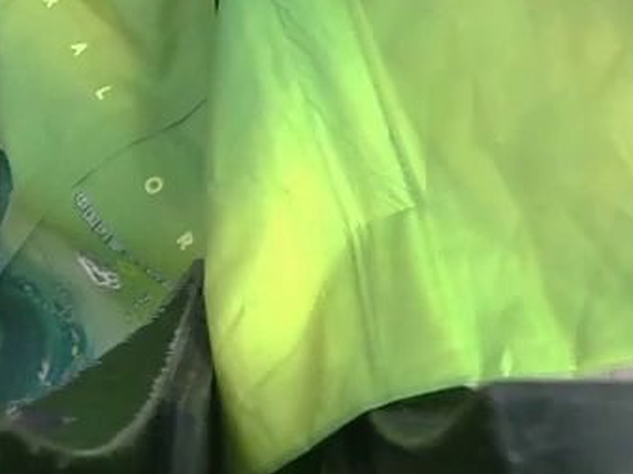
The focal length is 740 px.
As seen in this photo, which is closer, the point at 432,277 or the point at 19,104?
the point at 432,277

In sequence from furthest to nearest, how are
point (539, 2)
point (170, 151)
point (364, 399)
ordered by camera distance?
1. point (170, 151)
2. point (539, 2)
3. point (364, 399)

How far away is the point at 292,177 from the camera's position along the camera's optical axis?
0.104 metres

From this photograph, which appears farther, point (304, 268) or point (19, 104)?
point (19, 104)

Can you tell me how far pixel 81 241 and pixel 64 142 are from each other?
0.082ft

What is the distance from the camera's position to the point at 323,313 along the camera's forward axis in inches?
3.84

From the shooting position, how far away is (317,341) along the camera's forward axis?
0.098 m

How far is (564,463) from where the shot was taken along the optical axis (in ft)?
0.111

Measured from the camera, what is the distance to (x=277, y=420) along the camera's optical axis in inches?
3.72

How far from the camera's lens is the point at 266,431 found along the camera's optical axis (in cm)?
9.5

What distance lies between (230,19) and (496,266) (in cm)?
5.9

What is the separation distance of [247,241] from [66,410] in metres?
0.037

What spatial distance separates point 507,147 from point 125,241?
0.102m

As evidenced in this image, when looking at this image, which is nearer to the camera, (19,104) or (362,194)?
(362,194)

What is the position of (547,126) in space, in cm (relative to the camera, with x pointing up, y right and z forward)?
(1.5, 3.1, 10.0)

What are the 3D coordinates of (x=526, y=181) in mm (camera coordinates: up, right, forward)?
(8, 28, 99)

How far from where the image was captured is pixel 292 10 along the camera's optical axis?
11.7 centimetres

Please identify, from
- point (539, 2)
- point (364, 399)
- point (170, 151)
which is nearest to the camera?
point (364, 399)

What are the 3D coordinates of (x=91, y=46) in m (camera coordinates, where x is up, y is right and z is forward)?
(0.045, -0.053, 0.170)

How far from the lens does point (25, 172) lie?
17.8 cm

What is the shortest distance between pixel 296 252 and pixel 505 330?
0.029m

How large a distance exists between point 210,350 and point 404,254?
29mm

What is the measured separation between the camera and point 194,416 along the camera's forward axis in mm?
76
